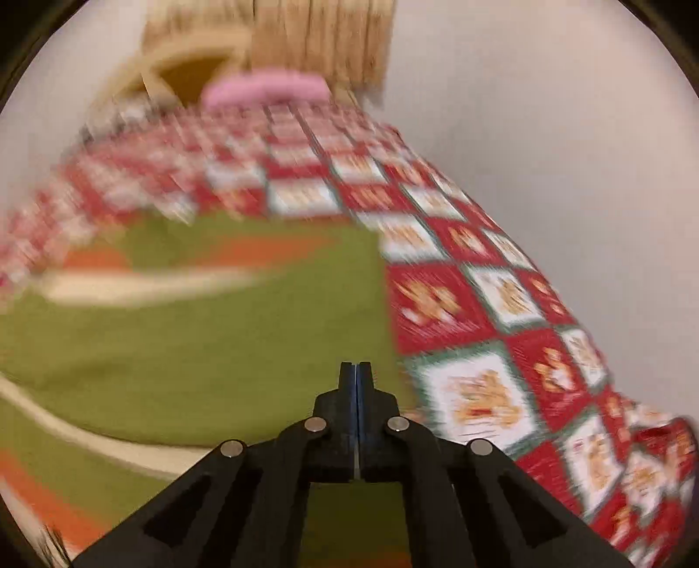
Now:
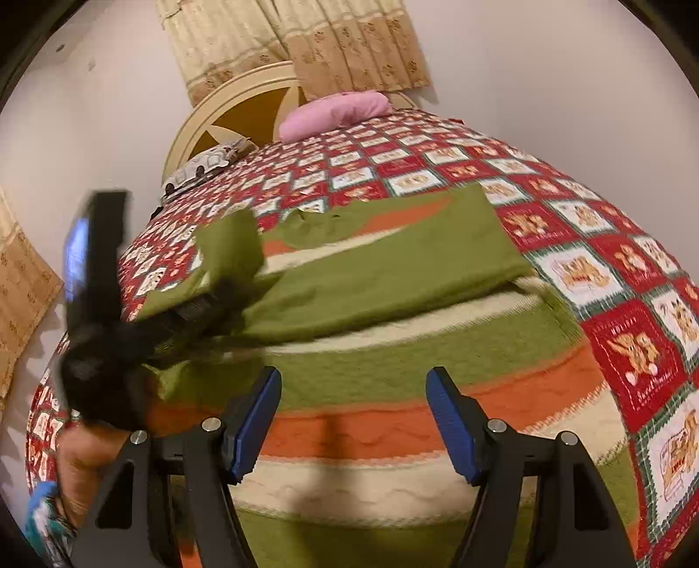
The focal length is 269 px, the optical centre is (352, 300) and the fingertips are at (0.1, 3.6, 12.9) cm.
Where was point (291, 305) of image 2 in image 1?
[82, 375]
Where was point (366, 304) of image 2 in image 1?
[149, 411]
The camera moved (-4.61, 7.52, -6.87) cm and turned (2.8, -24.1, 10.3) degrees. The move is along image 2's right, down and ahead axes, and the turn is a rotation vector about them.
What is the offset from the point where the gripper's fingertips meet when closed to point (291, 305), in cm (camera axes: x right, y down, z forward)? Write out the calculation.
In image 1: (82, 375)
Lens distortion: too large to triangulate
Depth ≈ 23.1 cm
Right of the camera ≈ -5.4 cm
Down from the camera ≈ 0.5 cm
Offset = (right, down, depth) - fingertips = (-5.4, 0.5, 23.1) - (0.1, 3.6, 12.9) = (-5.5, -3.1, 10.2) cm
Between the fingers? no
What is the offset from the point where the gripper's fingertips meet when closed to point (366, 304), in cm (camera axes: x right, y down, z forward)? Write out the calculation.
In image 1: (149, 411)
Lens distortion: too large to triangulate
Depth ≈ 20.9 cm
Right of the camera = (x - centre x) × depth / focal length = (366 - 352) × 20.9 / 269 = 1.1 cm
Down from the camera = (y - centre y) × depth / focal length = (304 - 300) × 20.9 / 269 = 0.3 cm
Offset = (right, down, depth) - fingertips = (1.1, 0.3, 20.9) - (0.1, 3.6, 12.9) = (1.0, -3.3, 8.0) cm
Between the fingers? no
